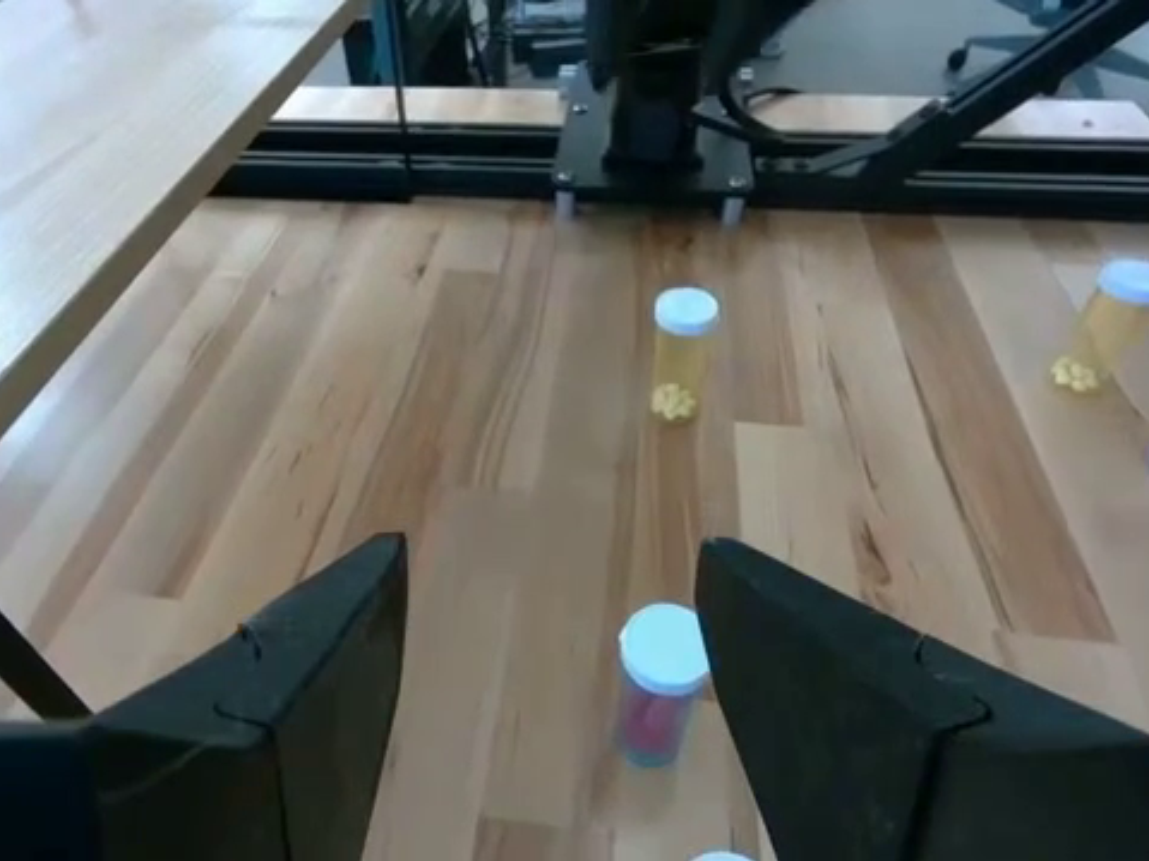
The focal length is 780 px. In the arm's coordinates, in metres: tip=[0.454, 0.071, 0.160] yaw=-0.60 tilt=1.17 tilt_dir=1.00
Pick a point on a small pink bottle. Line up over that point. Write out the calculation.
Small pink bottle: pixel (665, 663)
Spot straight below the gripper: below the picture
Gap right in the picture ~ 0.029 m
Gap up in the picture ~ 0.049 m
Picture right, in the arm's axes = (cos(yaw), sin(yaw)) = (cos(-0.60), sin(-0.60)) = (0.825, -0.565)
Picture up, in the arm's axes = (-sin(yaw), cos(yaw)) = (0.565, 0.825)
Move = gap right * picture right + gap up * picture up = 0.029 * (0.825, -0.565) + 0.049 * (0.565, 0.825) = (0.052, 0.024) m
Target = tip + move = (0.454, 0.071) + (0.052, 0.024) = (0.506, 0.095) m
Distance to move = sqrt(0.052**2 + 0.024**2) = 0.057 m
Lined up before the move (within 0.02 m)? 0.057 >= 0.02, so no
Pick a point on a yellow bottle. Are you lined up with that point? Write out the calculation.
Yellow bottle: pixel (687, 310)
Spot straight below the gripper: below the picture
Gap right in the picture ~ 0.063 m
Gap up in the picture ~ 0.210 m
Picture right, in the arm's axes = (cos(yaw), sin(yaw)) = (cos(-0.60), sin(-0.60)) = (0.825, -0.565)
Picture up, in the arm's axes = (-sin(yaw), cos(yaw)) = (0.565, 0.825)
Move = gap right * picture right + gap up * picture up = 0.063 * (0.825, -0.565) + 0.210 * (0.565, 0.825) = (0.171, 0.138) m
Target = tip + move = (0.454, 0.071) + (0.171, 0.138) = (0.625, 0.209) m
Distance to move = sqrt(0.171**2 + 0.138**2) = 0.220 m
Lined up (within 0.02 m)? 0.220 >= 0.02, so no
